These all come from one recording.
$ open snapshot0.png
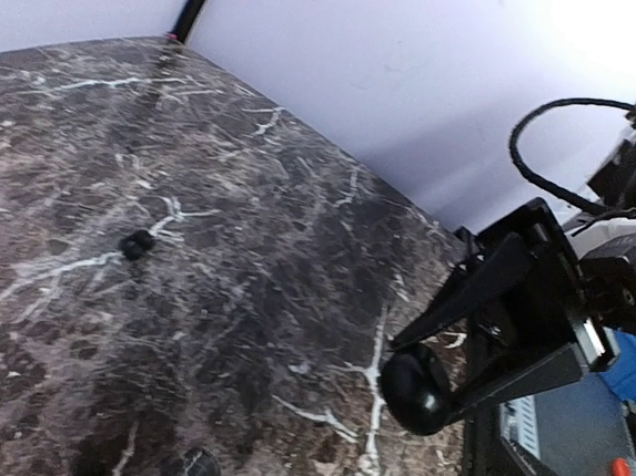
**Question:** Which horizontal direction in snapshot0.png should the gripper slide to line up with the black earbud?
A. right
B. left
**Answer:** A.

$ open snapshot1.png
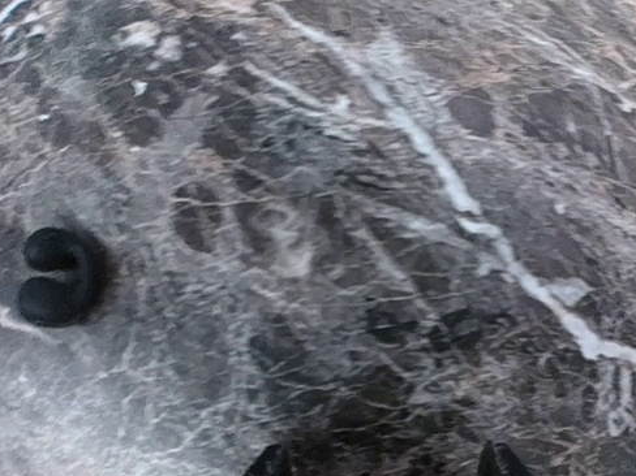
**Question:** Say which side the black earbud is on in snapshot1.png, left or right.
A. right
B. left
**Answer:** B.

